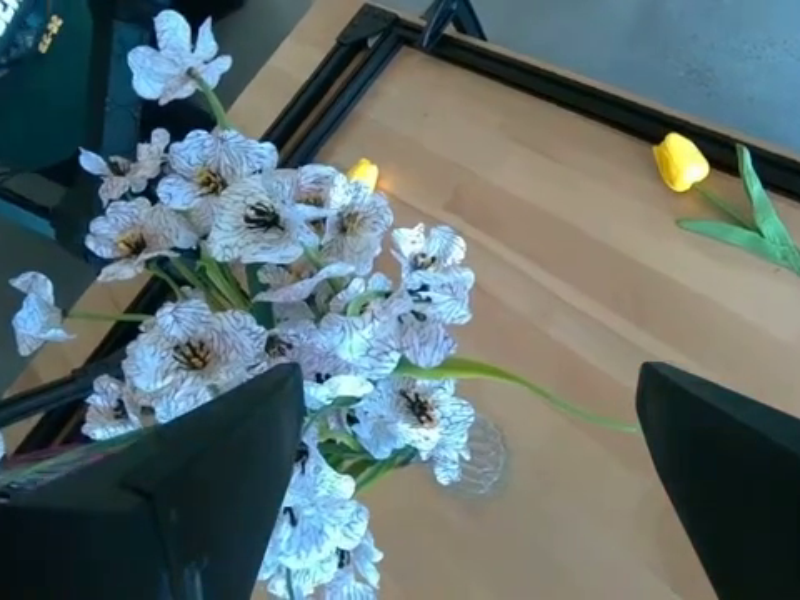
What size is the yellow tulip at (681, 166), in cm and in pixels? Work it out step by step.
Physical size ≈ 4.1 cm
Opposite edges: (663, 142), (694, 183)
Size in the image = √((694 - 663)² + (183 - 142)²) = 51 px
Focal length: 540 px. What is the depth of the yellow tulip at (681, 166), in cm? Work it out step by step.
Distance from the camera = focal length × physical size / size in the image = 540 × 4.1 / 51 = 43.4 cm
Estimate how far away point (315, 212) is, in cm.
17.9
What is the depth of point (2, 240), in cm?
251.7
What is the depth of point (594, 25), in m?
1.587
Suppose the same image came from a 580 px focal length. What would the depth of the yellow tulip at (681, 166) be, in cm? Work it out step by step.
Distance from the camera = focal length × physical size / size in the image = 580 × 4.1 / 51 = 46.6 cm
